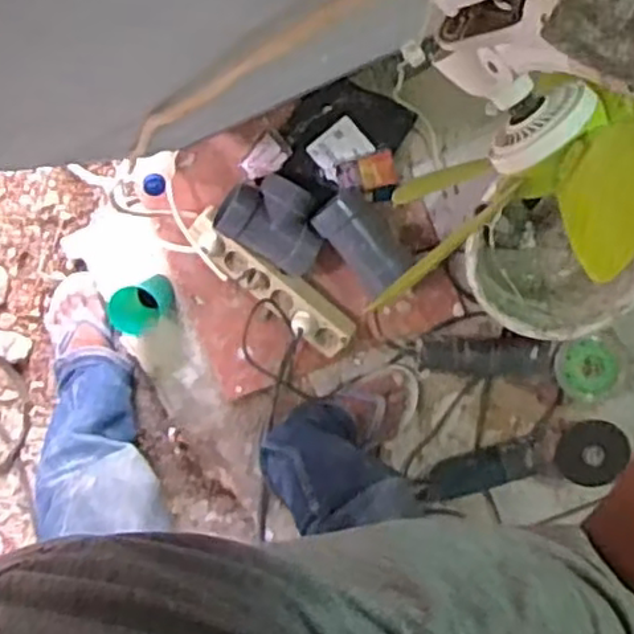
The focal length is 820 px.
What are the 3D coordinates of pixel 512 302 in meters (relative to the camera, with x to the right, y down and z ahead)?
(0.252, -0.019, 1.056)

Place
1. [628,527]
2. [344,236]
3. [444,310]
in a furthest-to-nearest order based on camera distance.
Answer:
[444,310]
[344,236]
[628,527]

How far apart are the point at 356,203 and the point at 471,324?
0.255 m

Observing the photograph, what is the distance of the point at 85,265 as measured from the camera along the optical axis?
4.122 feet

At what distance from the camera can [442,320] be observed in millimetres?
1224

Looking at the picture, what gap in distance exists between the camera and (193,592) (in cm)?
22.9

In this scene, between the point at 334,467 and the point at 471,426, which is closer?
the point at 334,467

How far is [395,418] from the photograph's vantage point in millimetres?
1255

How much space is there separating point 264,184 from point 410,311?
0.957 ft

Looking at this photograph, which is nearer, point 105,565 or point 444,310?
point 105,565

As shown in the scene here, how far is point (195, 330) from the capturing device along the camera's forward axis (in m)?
1.261

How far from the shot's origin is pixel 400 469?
4.268 feet

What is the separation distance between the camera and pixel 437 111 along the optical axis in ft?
3.765

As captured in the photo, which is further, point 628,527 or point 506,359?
point 506,359

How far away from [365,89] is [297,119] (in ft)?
0.341

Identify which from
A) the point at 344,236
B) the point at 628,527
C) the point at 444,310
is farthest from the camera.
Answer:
the point at 444,310

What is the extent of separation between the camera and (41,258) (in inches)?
49.61

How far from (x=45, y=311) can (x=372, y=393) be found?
532 mm

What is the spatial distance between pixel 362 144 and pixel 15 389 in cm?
71.5

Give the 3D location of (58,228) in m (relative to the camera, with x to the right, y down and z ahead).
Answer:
(-0.398, -0.137, 1.243)

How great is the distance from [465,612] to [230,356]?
3.271ft

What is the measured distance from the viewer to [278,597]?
0.248 meters

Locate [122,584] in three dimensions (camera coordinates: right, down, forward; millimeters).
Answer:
(-51, 70, 220)
